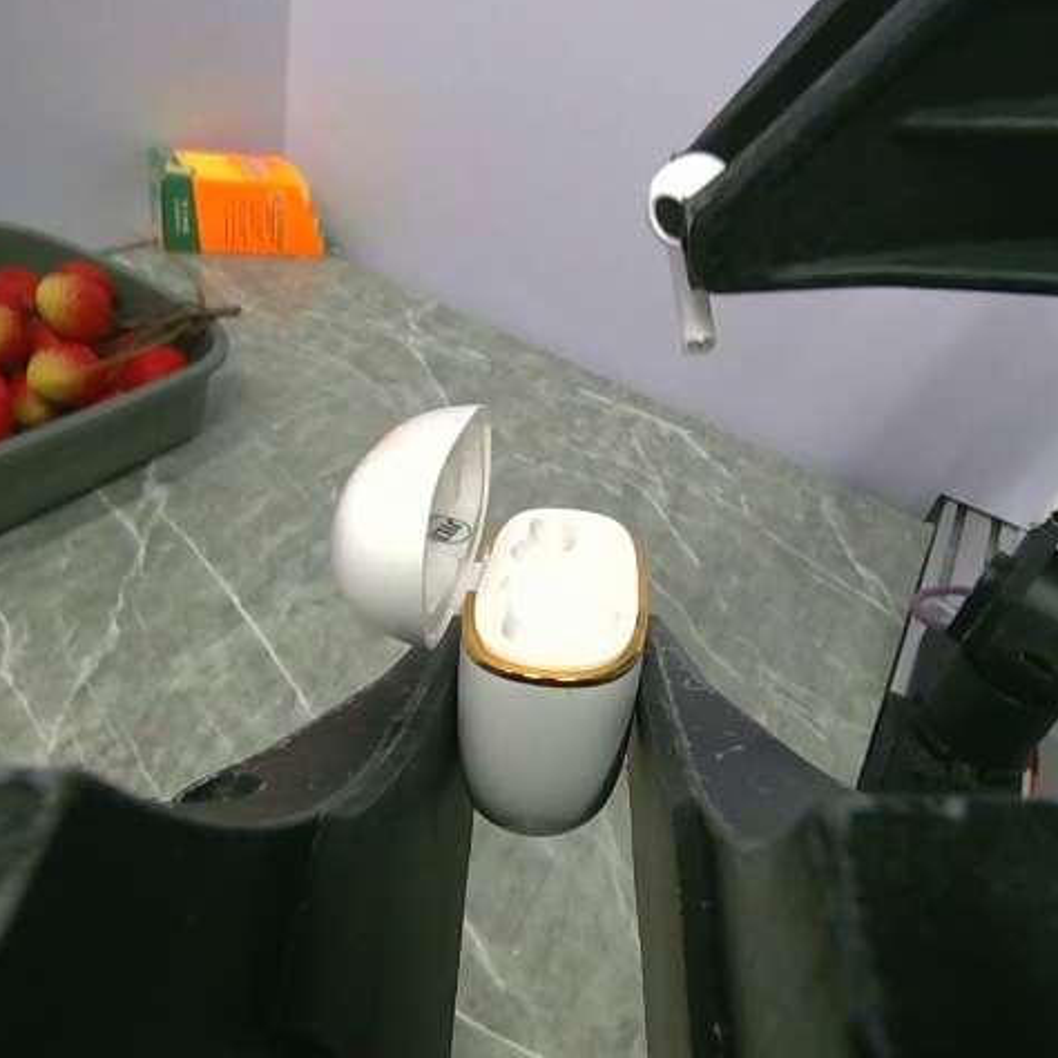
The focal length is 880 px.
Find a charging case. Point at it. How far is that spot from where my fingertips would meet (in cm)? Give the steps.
Where the fingertips would meet: at (560, 632), depth ≈ 14.9 cm
Charging case: at (550, 606), depth ≈ 11.0 cm
Forward = object depth − fingertip depth = 11.0 − 14.9 = -3.9 cm
Right of the fingertips ≈ 0.0 cm
Down from the fingertips ≈ -0.8 cm
Straight-line distance = √(forward² + right² + down²) = √((-3.9)² + 0.0² + (-0.8)²) = 4.0 cm
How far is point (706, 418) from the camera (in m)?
0.79
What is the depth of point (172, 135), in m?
0.77
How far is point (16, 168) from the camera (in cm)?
67.4
